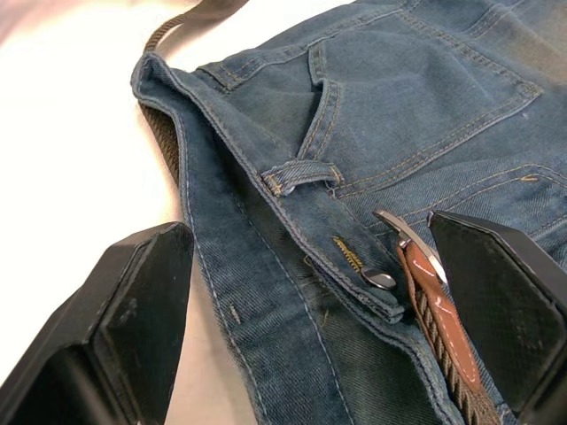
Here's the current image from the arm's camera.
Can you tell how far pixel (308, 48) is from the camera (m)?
Depth: 0.236 m.
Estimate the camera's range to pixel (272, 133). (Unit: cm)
Approximately 18.8 cm.
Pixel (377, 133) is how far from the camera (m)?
Depth: 0.196 m.
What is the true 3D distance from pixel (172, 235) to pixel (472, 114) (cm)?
20.2 cm
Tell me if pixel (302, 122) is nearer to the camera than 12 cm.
nope
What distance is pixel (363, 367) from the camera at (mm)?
The camera is 127 mm from pixel (363, 367).
